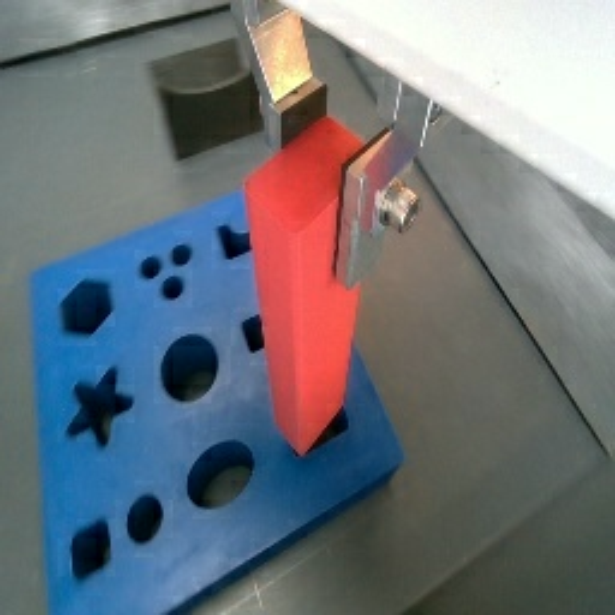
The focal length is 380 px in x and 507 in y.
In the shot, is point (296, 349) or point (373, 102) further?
point (373, 102)

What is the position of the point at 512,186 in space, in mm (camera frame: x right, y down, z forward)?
(218, -96, 383)

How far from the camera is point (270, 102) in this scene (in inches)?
4.77

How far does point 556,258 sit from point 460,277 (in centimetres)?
8.5

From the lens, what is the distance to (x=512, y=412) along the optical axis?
0.330 meters

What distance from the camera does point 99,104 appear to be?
1.583 feet

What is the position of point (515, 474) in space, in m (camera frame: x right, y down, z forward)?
(0.177, 0.102, 0.307)

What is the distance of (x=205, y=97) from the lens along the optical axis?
412 mm

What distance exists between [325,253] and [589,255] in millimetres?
323

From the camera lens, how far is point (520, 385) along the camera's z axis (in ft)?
1.118

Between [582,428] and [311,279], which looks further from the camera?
[582,428]

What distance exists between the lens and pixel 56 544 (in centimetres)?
23.1

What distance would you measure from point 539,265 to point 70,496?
41.6 centimetres

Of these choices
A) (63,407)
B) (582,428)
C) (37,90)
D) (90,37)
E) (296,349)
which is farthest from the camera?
(90,37)

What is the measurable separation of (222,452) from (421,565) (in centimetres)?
16.1

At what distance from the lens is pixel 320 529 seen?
0.936 feet

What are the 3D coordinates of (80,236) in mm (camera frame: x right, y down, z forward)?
(-232, -58, 394)

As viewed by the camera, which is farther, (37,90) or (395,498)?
(37,90)

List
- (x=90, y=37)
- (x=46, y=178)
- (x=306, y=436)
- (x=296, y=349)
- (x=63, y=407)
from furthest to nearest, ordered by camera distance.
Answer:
(x=90, y=37) → (x=46, y=178) → (x=63, y=407) → (x=306, y=436) → (x=296, y=349)

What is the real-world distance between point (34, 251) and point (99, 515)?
251mm

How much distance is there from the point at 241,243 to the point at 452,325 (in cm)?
21.1

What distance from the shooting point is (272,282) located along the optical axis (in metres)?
0.144

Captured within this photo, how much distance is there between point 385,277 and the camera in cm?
38.6
